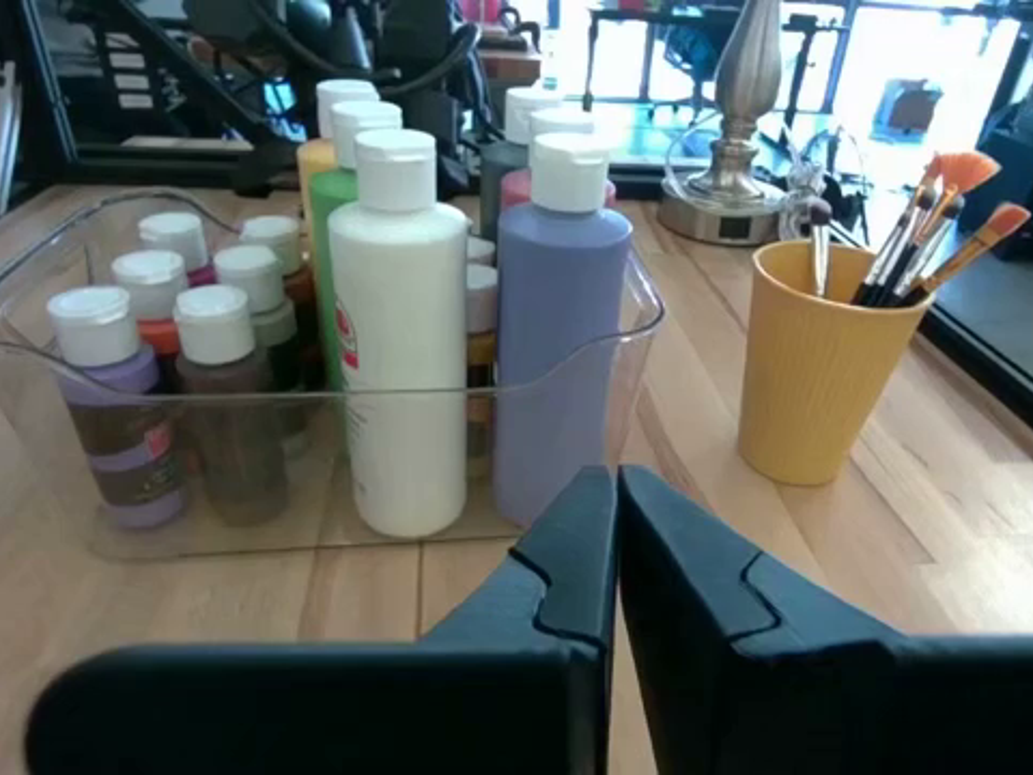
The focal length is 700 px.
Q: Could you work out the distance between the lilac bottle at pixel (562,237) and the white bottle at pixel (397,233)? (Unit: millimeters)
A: 56 millimeters.
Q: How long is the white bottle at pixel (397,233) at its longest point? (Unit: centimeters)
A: 16 centimeters.
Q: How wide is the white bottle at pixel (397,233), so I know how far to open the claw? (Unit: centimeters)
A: 5 centimeters.
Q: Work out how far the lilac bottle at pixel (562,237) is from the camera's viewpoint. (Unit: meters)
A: 0.24 meters.
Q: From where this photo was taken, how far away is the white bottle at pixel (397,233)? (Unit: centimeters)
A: 23 centimeters.
